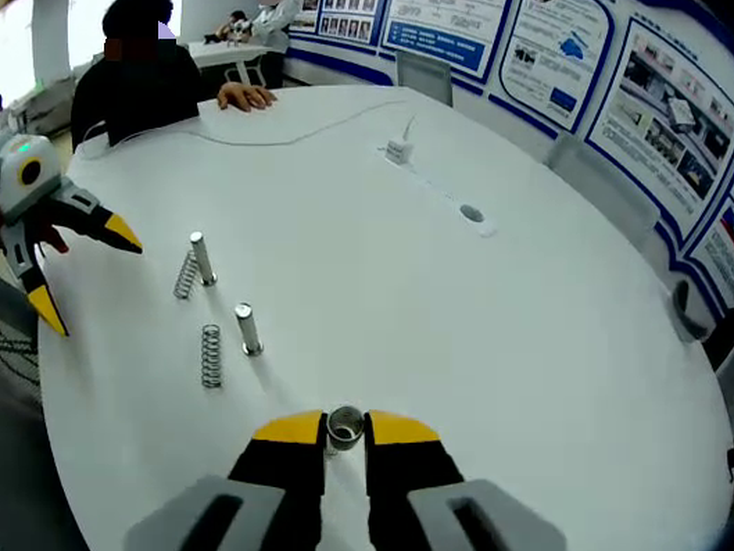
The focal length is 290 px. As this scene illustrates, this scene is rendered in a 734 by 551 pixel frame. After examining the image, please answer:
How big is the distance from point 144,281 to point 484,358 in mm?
351

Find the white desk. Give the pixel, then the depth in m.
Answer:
(480, 350), 0.270 m

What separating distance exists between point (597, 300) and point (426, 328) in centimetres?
34.2

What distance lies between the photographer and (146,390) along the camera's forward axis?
173 mm

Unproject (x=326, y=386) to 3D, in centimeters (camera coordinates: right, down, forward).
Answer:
(-3.1, 8.8, 21.8)

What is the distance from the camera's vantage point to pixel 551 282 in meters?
0.371

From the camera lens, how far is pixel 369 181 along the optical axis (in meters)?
0.430

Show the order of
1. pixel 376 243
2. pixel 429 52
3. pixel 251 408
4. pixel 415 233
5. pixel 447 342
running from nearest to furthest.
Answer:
pixel 251 408, pixel 447 342, pixel 376 243, pixel 415 233, pixel 429 52

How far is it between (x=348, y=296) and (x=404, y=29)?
9.209ft

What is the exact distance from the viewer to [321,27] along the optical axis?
258.5cm

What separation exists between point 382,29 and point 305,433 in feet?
10.343

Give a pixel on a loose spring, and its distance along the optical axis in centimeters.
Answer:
[210,355], 20.9 centimeters

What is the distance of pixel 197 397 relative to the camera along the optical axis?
18.4 centimetres

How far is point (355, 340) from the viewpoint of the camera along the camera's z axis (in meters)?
0.250

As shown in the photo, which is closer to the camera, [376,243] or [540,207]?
[376,243]

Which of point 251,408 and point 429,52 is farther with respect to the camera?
point 429,52

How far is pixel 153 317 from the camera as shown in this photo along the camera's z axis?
0.216m

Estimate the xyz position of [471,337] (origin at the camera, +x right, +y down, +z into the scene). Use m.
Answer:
(0.105, 0.062, 0.278)

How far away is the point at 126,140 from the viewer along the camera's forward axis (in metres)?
0.421
